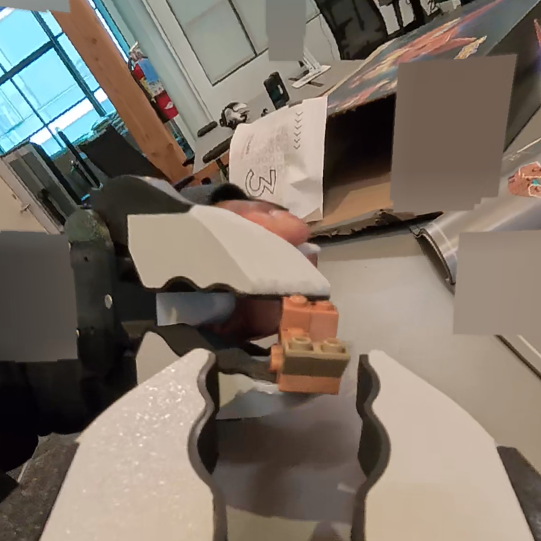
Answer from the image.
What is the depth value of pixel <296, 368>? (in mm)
120
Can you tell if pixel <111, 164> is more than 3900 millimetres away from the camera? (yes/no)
no
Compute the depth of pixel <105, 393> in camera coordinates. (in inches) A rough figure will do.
9
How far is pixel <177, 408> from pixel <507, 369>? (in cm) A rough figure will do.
18
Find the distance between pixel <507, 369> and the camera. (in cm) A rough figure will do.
22
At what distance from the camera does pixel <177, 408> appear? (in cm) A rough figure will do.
10
